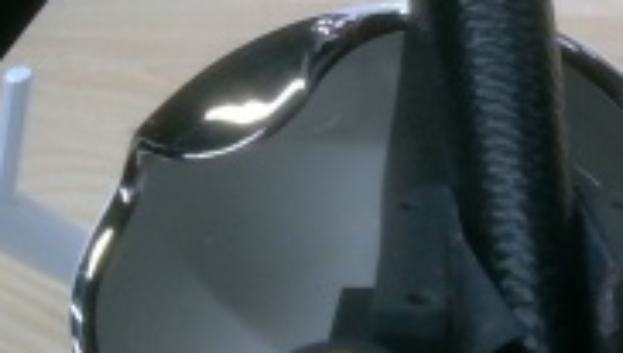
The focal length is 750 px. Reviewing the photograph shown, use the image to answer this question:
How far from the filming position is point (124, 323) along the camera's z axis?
0.159m

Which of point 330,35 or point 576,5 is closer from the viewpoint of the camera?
point 330,35

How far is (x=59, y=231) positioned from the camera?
273 mm

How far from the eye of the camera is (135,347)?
0.161 metres

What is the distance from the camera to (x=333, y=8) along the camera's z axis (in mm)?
366

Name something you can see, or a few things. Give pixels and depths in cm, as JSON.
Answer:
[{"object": "chrome-rimmed bowl", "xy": [231, 107], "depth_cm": 15.0}]

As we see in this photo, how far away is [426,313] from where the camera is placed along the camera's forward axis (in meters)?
0.075

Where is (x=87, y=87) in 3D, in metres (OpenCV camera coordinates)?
(-0.127, -0.051, 0.462)

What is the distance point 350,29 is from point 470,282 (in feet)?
0.220

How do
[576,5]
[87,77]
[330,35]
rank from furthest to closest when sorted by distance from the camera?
[87,77] > [576,5] > [330,35]

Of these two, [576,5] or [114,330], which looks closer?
[114,330]

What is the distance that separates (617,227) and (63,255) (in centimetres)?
22.6

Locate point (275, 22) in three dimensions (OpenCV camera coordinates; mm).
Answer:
(-16, -78, 389)

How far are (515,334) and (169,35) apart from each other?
0.386 metres

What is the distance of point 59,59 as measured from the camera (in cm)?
50.1

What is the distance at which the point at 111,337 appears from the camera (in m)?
0.157

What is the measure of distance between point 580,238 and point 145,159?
9.5 centimetres

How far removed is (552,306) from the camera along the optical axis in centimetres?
8.4
